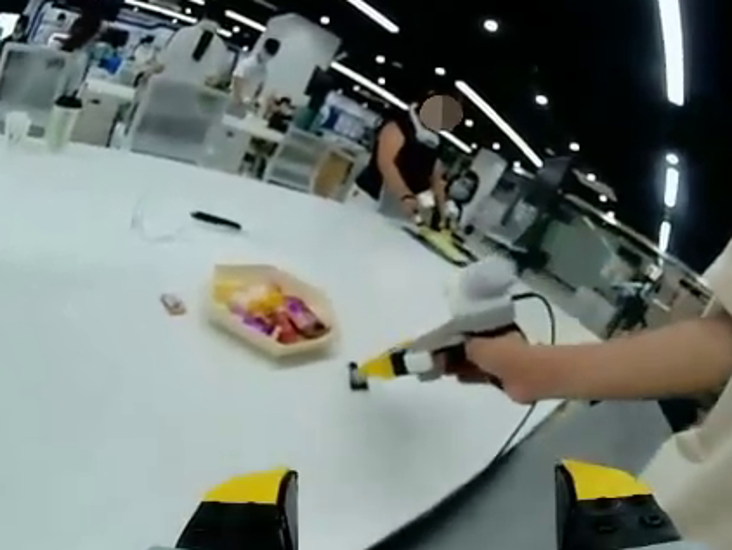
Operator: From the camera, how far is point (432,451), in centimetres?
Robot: Around 41.0 cm
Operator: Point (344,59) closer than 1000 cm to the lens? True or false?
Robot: True
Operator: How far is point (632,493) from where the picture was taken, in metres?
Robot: Around 0.064 m
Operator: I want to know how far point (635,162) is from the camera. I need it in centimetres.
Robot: Around 366.0 cm
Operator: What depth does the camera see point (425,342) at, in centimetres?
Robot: Around 39.2 cm
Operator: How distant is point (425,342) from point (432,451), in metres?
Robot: Around 0.145 m
